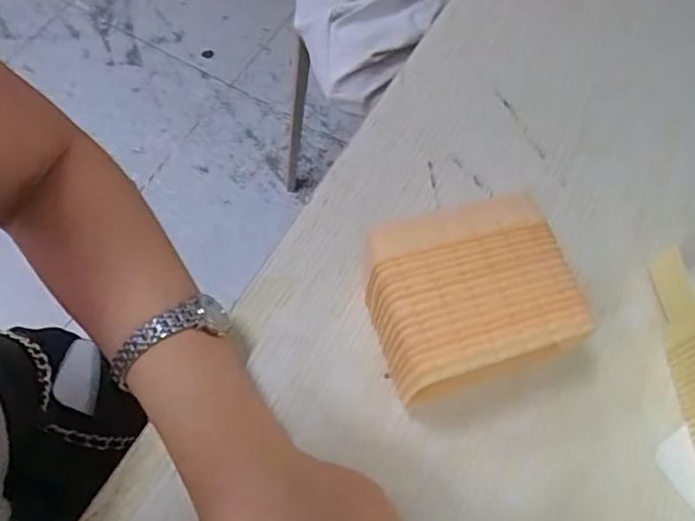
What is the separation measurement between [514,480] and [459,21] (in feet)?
1.078

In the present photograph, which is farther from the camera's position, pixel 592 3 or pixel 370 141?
pixel 592 3

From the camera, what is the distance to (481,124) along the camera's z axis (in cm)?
42.3

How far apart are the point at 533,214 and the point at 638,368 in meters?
0.119

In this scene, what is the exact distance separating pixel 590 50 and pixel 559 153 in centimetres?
8.9

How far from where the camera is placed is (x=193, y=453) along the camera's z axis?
0.916 feet

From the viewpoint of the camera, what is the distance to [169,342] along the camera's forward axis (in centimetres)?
30.0

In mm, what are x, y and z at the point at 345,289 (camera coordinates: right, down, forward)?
(-1, 17, 366)

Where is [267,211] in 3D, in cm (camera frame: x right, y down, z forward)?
(-16.0, -9.8, 120.6)

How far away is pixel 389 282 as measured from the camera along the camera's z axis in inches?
11.95

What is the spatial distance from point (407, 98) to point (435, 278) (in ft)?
0.601

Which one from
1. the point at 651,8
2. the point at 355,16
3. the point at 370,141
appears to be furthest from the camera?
the point at 355,16

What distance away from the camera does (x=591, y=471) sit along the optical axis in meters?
0.326

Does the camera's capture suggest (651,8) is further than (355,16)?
No

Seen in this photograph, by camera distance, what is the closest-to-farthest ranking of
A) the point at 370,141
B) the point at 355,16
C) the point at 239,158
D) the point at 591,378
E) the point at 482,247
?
1. the point at 482,247
2. the point at 591,378
3. the point at 370,141
4. the point at 355,16
5. the point at 239,158

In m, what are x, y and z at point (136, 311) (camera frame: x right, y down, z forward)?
(-0.111, 0.027, 0.318)

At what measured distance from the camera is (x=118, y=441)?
0.432 metres

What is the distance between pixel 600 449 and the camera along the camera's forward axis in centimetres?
33.1

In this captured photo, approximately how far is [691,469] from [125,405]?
0.400m

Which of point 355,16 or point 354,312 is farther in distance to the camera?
point 355,16

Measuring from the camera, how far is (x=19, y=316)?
517 mm

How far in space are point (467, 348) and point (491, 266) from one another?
4.6cm

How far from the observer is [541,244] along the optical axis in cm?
31.3
